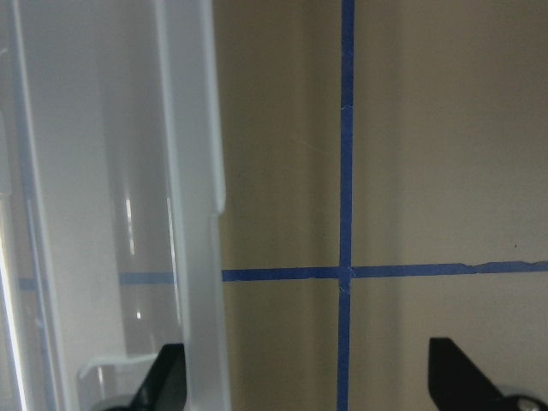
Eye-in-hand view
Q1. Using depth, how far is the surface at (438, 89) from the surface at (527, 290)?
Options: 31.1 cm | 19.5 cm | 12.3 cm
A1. 19.5 cm

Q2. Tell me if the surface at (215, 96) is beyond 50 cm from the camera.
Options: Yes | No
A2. No

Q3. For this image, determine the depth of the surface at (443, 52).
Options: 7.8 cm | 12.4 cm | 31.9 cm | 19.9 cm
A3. 31.9 cm

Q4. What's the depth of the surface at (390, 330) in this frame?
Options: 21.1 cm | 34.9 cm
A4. 34.9 cm

